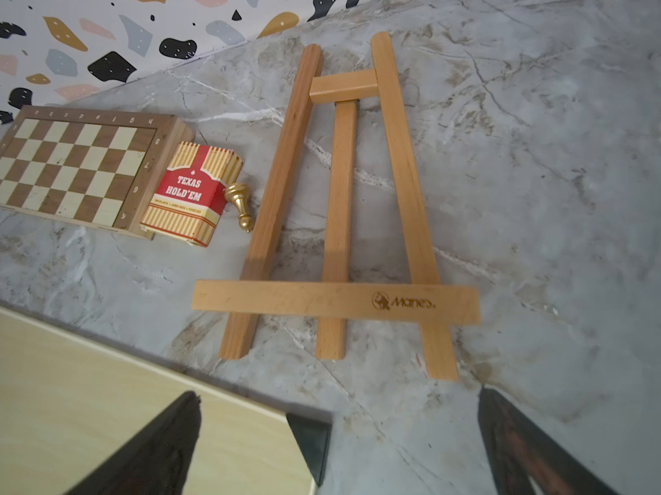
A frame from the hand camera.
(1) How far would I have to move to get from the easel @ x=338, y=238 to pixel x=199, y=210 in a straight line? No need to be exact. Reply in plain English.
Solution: Measured point to point, the easel @ x=338, y=238 and pixel x=199, y=210 are 13 cm apart.
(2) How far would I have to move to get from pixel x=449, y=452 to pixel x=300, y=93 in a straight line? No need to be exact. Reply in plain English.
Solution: Measured point to point, pixel x=449, y=452 and pixel x=300, y=93 are 29 cm apart.
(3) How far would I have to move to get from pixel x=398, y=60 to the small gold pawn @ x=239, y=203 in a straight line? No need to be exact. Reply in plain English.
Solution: Measured point to point, pixel x=398, y=60 and the small gold pawn @ x=239, y=203 are 21 cm apart.
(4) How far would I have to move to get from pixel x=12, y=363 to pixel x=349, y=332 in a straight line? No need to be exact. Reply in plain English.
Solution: Measured point to point, pixel x=12, y=363 and pixel x=349, y=332 are 33 cm apart.
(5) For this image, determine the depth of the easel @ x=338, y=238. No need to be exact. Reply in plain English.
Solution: The camera is separated from the easel @ x=338, y=238 by 23 cm.
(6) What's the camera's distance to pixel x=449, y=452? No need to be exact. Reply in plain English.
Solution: Pixel x=449, y=452 lies at roughly 18 cm from the camera.
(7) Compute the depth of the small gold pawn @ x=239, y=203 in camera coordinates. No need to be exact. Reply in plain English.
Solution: Along the camera's viewing axis, the small gold pawn @ x=239, y=203 is 26 cm out.
